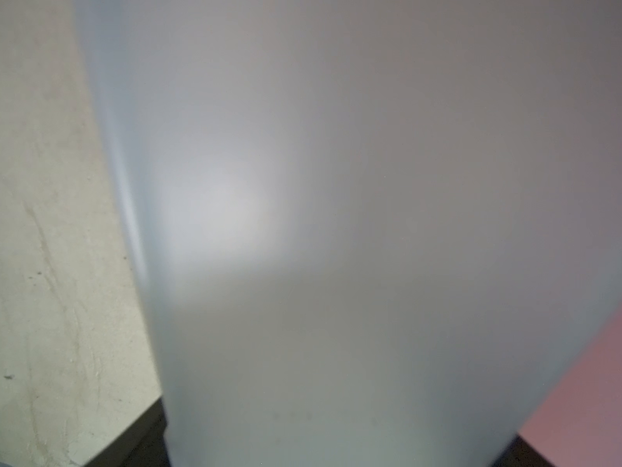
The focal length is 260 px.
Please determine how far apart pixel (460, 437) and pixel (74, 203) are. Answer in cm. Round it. about 16 centimeters
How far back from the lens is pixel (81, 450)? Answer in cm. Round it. about 18 centimeters
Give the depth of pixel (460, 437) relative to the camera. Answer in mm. about 80 millimeters
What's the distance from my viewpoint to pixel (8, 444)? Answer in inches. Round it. about 8 inches
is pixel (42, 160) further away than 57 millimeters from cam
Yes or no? yes
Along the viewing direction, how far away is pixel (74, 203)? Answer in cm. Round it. about 11 centimeters
